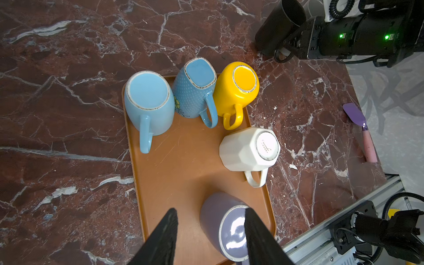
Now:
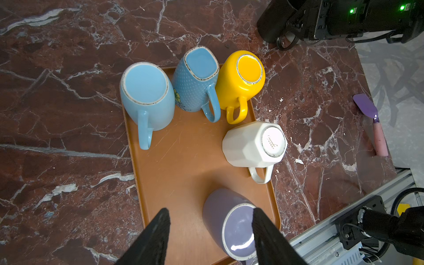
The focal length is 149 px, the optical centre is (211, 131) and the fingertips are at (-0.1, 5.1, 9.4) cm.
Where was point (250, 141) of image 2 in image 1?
[245, 146]
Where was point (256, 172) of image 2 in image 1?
[251, 176]
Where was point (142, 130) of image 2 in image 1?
[144, 134]
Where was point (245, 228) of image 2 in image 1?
[239, 230]
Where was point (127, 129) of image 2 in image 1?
[128, 133]
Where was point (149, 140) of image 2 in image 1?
[149, 145]
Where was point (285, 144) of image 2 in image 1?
[279, 148]
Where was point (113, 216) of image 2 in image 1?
[111, 219]
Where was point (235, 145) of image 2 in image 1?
[231, 150]
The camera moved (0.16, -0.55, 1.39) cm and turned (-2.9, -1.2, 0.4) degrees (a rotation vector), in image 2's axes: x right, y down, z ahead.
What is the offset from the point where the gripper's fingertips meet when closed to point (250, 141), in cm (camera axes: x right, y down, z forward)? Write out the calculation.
Match in image 1: (245, 146)
Lens distortion: small
Corrected for the turn = (245, 146) rotated by (2.9, 1.2, -0.4) degrees = (248, 138)
Parallax in y = 138 - 141 = -3 px, too small to triangulate
Depth by eye ≈ 23.4 cm
Right of the camera = (x - centre x) * depth / focal length = (250 - 211) * 23.4 / 149 = 6.1 cm
Down from the camera = (y - centre y) * depth / focal length = (141 - 131) * 23.4 / 149 = 1.6 cm
From the fingertips = (right, down, depth) - fingertips = (6.1, 1.6, 23.4) - (-0.1, 5.1, 9.4) = (6.2, -3.5, 14.0) cm
Between the fingers? no
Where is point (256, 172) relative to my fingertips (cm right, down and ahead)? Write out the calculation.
Match in image 1: (251, 176)
Lens distortion: small
Corrected for the turn = (251, 176) rotated by (2.9, 1.2, -0.4) degrees = (254, 168)
Parallax in y = 168 - 172 = -4 px, too small to triangulate
Depth by eye ≈ 32.8 cm
Right of the camera ≈ 9.9 cm
Down from the camera ≈ 8.3 cm
From the fingertips = (right, down, depth) - fingertips = (9.9, 8.3, 32.8) - (-0.1, 5.1, 9.4) = (10.0, 3.2, 23.4) cm
Between the fingers? no
